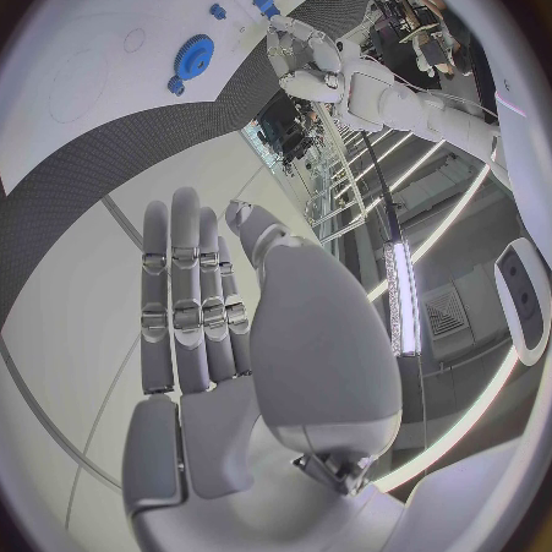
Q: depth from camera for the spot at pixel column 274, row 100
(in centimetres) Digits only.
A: 141.2
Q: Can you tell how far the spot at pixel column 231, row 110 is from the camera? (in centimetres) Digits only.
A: 40.0
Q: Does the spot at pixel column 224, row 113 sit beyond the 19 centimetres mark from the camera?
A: Yes
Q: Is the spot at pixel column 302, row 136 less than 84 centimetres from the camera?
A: No
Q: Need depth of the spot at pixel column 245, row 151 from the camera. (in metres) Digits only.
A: 1.261
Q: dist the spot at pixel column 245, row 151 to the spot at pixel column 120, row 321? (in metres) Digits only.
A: 1.397
